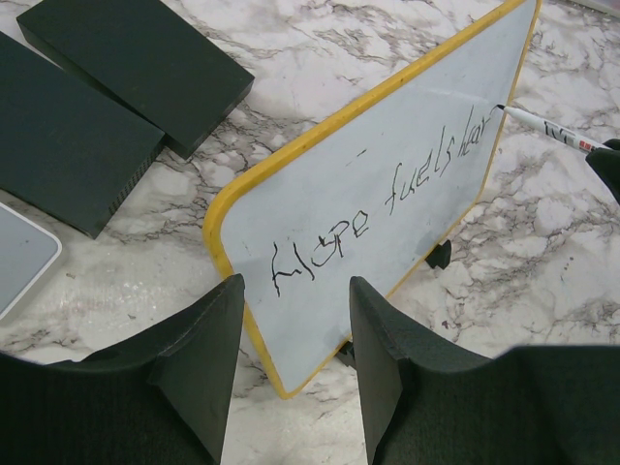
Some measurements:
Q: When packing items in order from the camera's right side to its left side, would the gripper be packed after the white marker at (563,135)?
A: yes
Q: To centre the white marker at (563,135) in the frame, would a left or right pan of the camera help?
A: right
